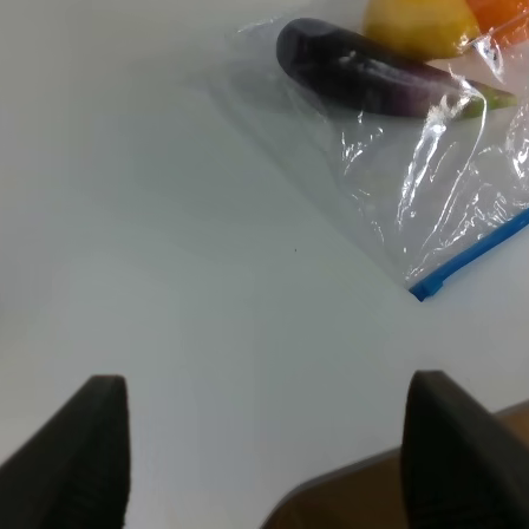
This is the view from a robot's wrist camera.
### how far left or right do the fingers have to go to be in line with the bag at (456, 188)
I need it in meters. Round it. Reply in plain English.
The sideways correction needed to align the end effector with the bag at (456, 188) is 0.14 meters to the right.

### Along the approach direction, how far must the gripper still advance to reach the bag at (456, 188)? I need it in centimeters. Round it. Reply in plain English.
In the gripper's forward direction, the gap from the tips to the bag at (456, 188) measures 37 centimeters.

